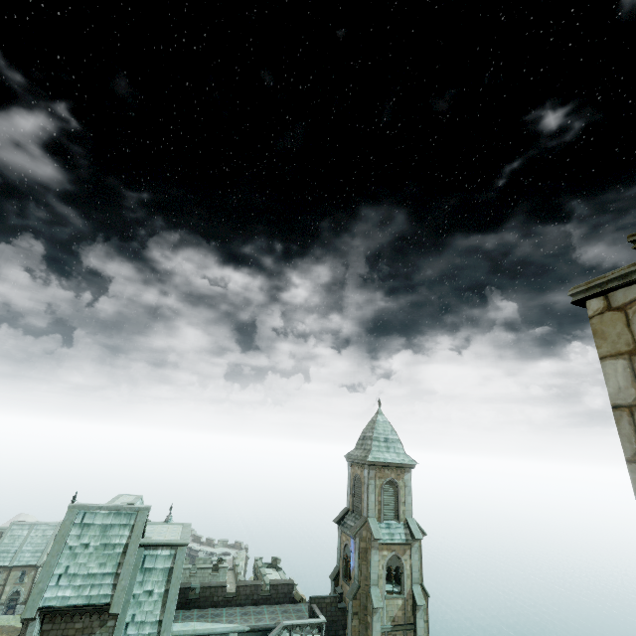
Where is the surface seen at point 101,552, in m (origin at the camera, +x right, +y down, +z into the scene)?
(-15.44, 16.72, 22.72)

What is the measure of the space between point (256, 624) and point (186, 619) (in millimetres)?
5813

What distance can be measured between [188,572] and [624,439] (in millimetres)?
55808

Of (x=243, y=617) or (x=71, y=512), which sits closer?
(x=71, y=512)

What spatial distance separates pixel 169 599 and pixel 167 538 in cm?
422

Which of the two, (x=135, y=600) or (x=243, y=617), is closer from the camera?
(x=135, y=600)

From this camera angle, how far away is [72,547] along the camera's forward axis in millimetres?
22391

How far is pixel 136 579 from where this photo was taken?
914 inches

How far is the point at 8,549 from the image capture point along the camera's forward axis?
61250 mm

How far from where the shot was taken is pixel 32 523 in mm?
65375

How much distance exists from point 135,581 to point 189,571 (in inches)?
981

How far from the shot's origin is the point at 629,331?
7.54 feet

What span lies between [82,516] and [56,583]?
3.88 m

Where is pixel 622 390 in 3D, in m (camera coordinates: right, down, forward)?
(2.18, 0.52, 2.28)

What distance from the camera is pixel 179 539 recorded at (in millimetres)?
26203

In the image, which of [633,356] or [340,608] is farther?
[340,608]

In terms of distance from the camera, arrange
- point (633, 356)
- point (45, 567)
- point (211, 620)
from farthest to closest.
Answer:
1. point (211, 620)
2. point (45, 567)
3. point (633, 356)

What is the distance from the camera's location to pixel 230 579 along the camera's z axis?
56.0 m

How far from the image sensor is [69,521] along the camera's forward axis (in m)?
23.1

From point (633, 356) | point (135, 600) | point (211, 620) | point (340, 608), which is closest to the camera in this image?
point (633, 356)

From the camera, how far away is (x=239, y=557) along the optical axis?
212 ft

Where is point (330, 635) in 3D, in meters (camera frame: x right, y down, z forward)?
(1.07, 27.46, 27.50)

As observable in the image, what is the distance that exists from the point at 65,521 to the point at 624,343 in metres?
32.7
